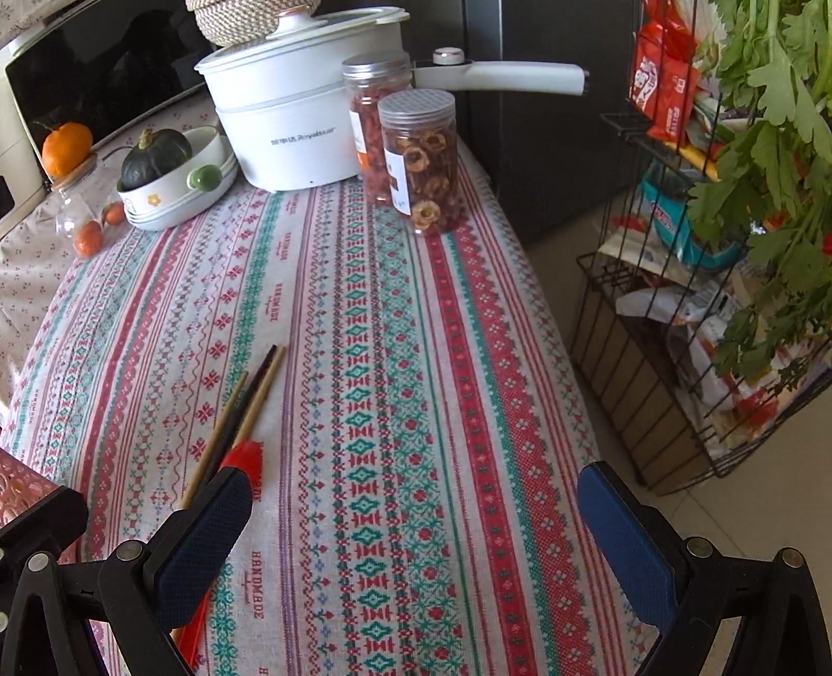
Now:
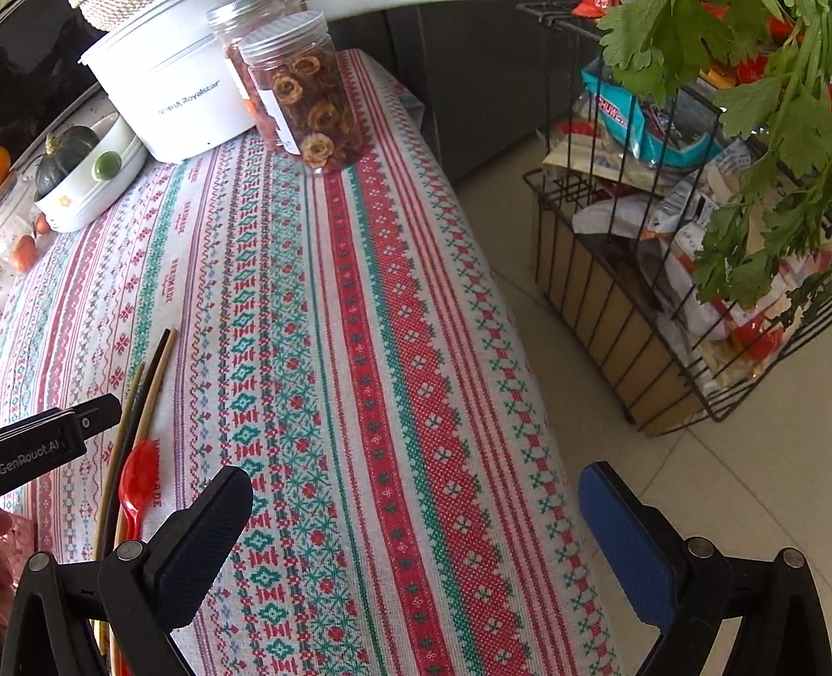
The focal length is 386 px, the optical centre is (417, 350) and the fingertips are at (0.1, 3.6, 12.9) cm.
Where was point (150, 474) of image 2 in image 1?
[252, 471]
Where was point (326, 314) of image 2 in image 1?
[437, 357]
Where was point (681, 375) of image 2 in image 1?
[693, 438]
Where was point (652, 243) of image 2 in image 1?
[681, 328]
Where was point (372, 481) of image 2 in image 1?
[477, 490]
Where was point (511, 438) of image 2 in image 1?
[581, 465]
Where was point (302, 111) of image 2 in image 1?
[422, 179]
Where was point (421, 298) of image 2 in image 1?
[516, 354]
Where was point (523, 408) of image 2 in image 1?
[588, 445]
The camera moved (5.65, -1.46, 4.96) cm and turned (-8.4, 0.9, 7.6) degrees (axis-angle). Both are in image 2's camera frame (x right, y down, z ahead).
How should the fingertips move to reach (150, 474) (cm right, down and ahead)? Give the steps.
In image 1: (252, 471)
Lens distortion: too large to triangulate
Estimated depth ≈ 17.3 cm
Right of the camera ≈ -15.3 cm
Down from the camera ≈ 7.1 cm
From the fingertips = (right, down, depth) - fingertips = (-15.3, 7.1, 17.3) - (0.1, 3.6, 12.9) = (-15.4, 3.5, 4.4) cm
Between the fingers? no
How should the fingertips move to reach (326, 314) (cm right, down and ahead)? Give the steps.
In image 1: (437, 357)
Lens distortion: small
With the camera's turn undone = (437, 357) rotated by (8.4, -0.9, -7.6) degrees = (428, 298)
Parallax in x = 428 - 326 = 102 px
Pixels from centre = 428 - 417 = 11 px
Depth = (focal length × move right - pixels from centre × move ahead) / parallax = (386 × 5.65 - 11 × 4.96) / 102 = (2180.9 - 54.56) / 102 = 2126.34 / 102 = 20.8 cm
Right of the camera ≈ -5.1 cm
Down from the camera ≈ -2.0 cm
From the fingertips = (right, down, depth) - fingertips = (-5.1, -2.0, 20.8) - (0.1, 3.6, 12.9) = (-5.2, -5.6, 7.9) cm
Between the fingers? no
